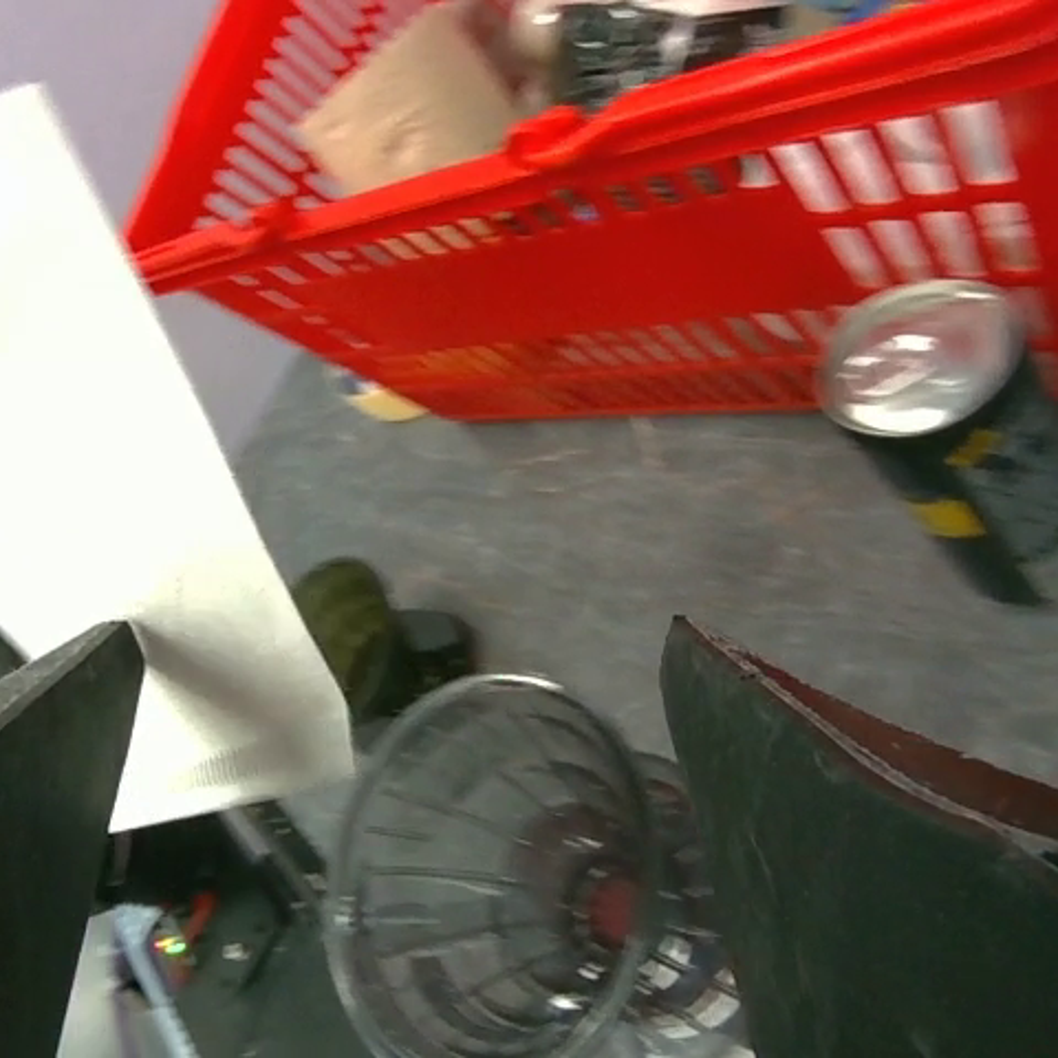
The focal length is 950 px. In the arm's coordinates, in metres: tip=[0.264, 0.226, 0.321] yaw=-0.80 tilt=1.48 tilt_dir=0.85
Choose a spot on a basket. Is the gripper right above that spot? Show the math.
Basket: pixel (618, 270)
Where the gripper would land: (933, 921)
Offset right in the picture ≈ -0.011 m
Offset up in the picture ≈ 0.217 m
Picture right, in the arm's axes = (cos(yaw), sin(yaw)) = (cos(-0.80), sin(-0.80)) = (0.697, -0.717)
Picture up, in the arm's axes = (-sin(yaw), cos(yaw)) = (0.717, 0.697)
Move = offset right × picture right + offset up × picture up = -0.011 × (0.697, -0.717) + 0.217 × (0.717, 0.697) = (0.148, 0.159) m
Target = tip + move = (0.264, 0.226) + (0.148, 0.159) = (0.412, 0.385) m
Distance to move = √(0.148² + 0.159²) = 0.217 m
Lined up (within 0.02 m)? 0.217 ≥ 0.02, so no
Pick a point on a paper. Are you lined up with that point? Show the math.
Paper: pixel (3, 419)
Where the gripper would land: (933, 921)
Offset right in the picture ≈ -0.037 m
Offset up in the picture ≈ 0.032 m
Picture right, in the arm's axes = (cos(yaw), sin(yaw)) = (cos(-0.80), sin(-0.80)) = (0.697, -0.717)
Picture up, in the arm's axes = (-sin(yaw), cos(yaw)) = (0.717, 0.697)
Move = offset right × picture right + offset up × picture up = -0.037 × (0.697, -0.717) + 0.032 × (0.717, 0.697) = (-0.003, 0.049) m
Target = tip + move = (0.264, 0.226) + (-0.003, 0.049) = (0.261, 0.275) m
Distance to move = √((-0.003)² + 0.049²) = 0.049 m
Lined up (within 0.02 m)? 0.049 ≥ 0.02, so no
